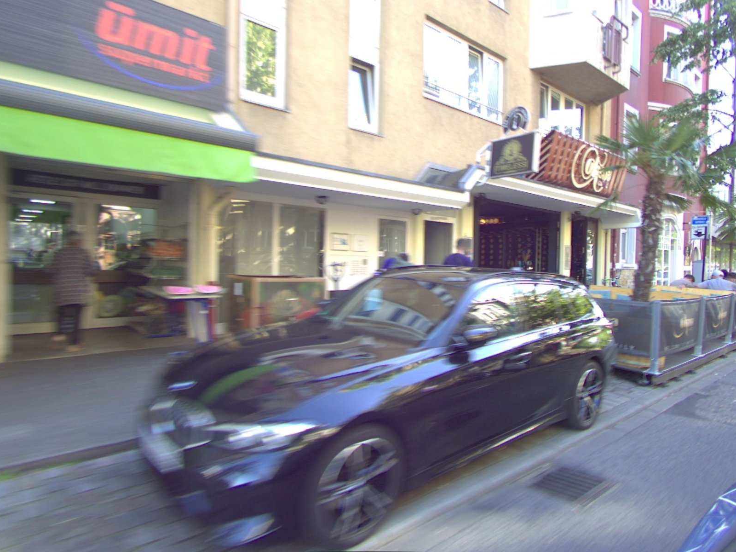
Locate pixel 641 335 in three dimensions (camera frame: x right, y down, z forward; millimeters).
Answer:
(3601, 753, 6044)

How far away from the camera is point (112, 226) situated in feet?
38.1

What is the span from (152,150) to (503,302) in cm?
343

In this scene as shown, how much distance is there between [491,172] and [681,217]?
16488 mm

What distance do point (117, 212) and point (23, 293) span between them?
188 inches

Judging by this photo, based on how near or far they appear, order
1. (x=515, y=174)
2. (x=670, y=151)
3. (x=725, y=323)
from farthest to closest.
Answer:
1. (x=515, y=174)
2. (x=725, y=323)
3. (x=670, y=151)

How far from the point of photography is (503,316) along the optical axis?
407cm

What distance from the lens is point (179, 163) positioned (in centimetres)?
430

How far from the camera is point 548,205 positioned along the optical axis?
13.4 m

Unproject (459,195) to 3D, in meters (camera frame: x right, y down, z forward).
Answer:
(1.77, -1.50, 8.78)

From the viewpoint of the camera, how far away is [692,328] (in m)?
6.52

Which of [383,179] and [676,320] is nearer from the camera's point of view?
[676,320]

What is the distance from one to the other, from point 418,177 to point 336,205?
2.12 metres

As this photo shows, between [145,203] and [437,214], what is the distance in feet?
19.6

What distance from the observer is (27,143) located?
3.57 m

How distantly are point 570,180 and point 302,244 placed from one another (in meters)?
6.85

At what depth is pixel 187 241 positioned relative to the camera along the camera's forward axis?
7.24 meters

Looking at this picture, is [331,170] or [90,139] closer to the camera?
[90,139]

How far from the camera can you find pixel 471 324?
4.21 metres

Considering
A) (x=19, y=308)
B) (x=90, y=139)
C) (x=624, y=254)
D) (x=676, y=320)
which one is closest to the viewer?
(x=90, y=139)

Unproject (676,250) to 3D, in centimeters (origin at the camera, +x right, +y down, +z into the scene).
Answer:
(1429, -116, 2118)

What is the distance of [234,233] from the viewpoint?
8.99 meters

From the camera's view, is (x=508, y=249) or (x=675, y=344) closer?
(x=675, y=344)
